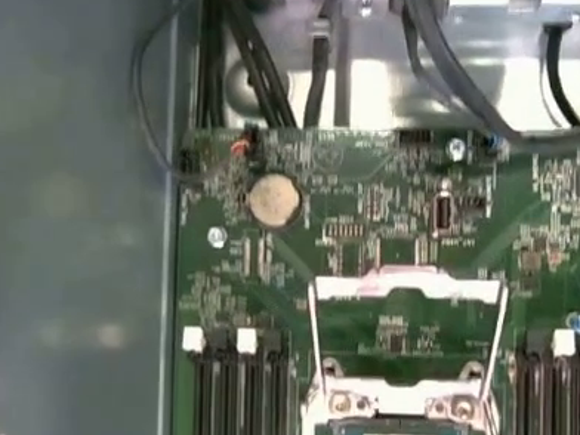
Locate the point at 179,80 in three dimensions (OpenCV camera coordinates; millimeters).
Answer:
(-44, -55, 249)

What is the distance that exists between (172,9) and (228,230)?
0.277 ft

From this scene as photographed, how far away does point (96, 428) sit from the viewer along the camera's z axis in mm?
179

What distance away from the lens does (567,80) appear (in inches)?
9.41

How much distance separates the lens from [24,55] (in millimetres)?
148

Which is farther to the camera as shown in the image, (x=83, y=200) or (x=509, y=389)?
(x=509, y=389)

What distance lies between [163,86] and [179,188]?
0.04 meters

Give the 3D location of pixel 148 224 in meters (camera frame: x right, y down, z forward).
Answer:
(-0.052, 0.003, 0.221)

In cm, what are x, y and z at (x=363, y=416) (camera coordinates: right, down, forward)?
(2.8, 7.6, 21.7)

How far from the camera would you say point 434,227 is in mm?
224

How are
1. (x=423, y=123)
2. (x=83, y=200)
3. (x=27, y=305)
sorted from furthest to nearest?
(x=423, y=123) > (x=83, y=200) > (x=27, y=305)

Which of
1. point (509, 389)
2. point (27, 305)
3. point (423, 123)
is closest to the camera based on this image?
point (27, 305)

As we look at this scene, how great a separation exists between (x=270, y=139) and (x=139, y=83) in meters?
0.06

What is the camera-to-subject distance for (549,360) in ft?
0.68

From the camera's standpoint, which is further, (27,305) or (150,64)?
(150,64)

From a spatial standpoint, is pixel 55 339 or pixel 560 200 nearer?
pixel 55 339

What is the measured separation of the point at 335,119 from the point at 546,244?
0.10 metres

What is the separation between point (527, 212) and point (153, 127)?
0.14 meters

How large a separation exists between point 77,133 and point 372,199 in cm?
11.1

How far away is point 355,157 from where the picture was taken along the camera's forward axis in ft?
0.77

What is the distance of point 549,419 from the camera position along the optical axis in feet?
0.68

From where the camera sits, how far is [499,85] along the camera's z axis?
245 millimetres

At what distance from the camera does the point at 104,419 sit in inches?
7.20
